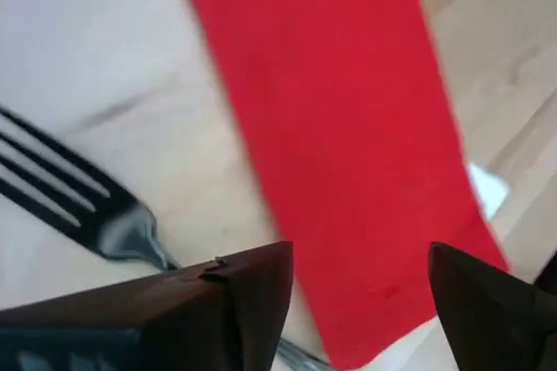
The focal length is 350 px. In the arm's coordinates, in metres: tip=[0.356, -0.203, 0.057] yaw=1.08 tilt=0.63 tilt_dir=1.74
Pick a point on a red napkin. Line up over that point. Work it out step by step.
Red napkin: pixel (328, 62)
Spot straight below the gripper: (275, 240)
Gap right in the image: about 0.025 m
Gap up in the image: about 0.086 m
Image right, in the arm's axes = (cos(yaw), sin(yaw)) = (cos(1.08), sin(1.08)) = (0.471, 0.882)
Image up, in the arm's axes = (-sin(yaw), cos(yaw)) = (-0.882, 0.471)
Move = gap right * image right + gap up * image up = 0.025 * (0.471, 0.882) + 0.086 * (-0.882, 0.471) = (-0.064, 0.063) m
Goal = tip + move = (0.356, -0.203) + (-0.064, 0.063) = (0.292, -0.140) m
Length of the move = sqrt((-0.064)^2 + 0.063^2) = 0.090 m
Lined up already (within 0.02 m)? 0.090 >= 0.02, so no
